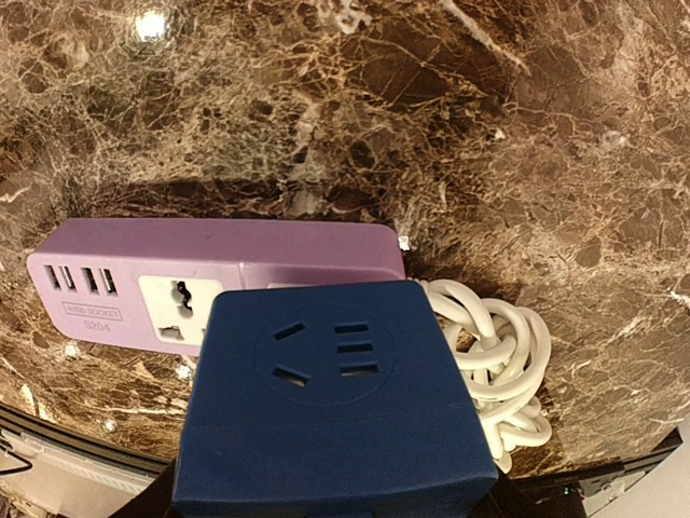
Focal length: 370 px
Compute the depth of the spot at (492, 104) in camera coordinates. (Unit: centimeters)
Close to 11.6 cm.
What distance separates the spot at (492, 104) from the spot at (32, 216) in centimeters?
Somewhere around 21.3 cm.
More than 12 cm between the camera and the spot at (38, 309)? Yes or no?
yes
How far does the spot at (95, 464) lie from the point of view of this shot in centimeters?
Its depth is about 29.0 cm.
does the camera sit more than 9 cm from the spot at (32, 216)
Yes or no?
yes
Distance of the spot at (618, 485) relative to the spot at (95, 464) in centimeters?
64.1 cm
